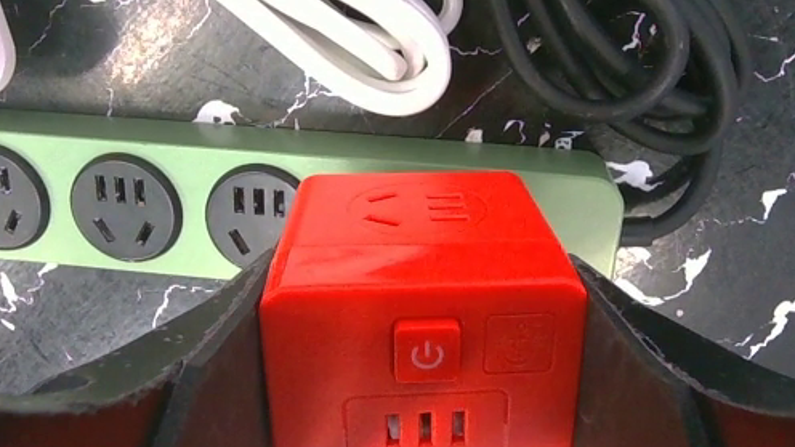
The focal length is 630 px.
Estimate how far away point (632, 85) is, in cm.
17.9
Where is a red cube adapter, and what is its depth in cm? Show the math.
Pixel: (419, 345)
Edges: (264, 358), (581, 346)
Span in the image = √((581 − 264)² + (358 − 346)²) = 317 px
Physical span ≈ 5.5 cm
Depth = focal length × physical span / span in the image = 630 × 5.5 / 317 = 10.9 cm
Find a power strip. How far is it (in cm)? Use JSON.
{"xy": [90, 153], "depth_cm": 19.7}
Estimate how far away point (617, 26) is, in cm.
20.0
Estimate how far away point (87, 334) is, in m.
0.252
